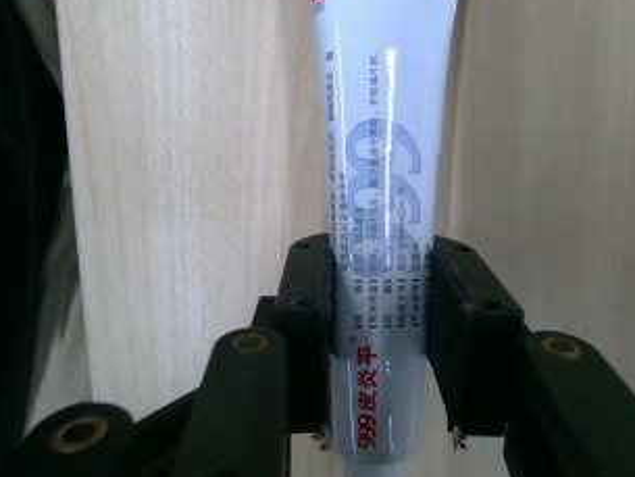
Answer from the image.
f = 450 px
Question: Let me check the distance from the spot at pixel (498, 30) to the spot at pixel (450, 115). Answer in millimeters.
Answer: Approx. 25 mm

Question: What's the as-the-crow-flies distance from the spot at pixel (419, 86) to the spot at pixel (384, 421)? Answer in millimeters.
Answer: Approx. 66 mm

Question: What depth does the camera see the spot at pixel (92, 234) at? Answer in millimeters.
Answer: Approx. 125 mm

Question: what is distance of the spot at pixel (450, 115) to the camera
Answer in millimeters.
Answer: Approx. 116 mm

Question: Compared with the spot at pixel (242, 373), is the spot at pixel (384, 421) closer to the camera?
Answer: No

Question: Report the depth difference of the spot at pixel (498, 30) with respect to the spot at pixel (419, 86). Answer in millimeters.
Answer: Approx. 32 mm

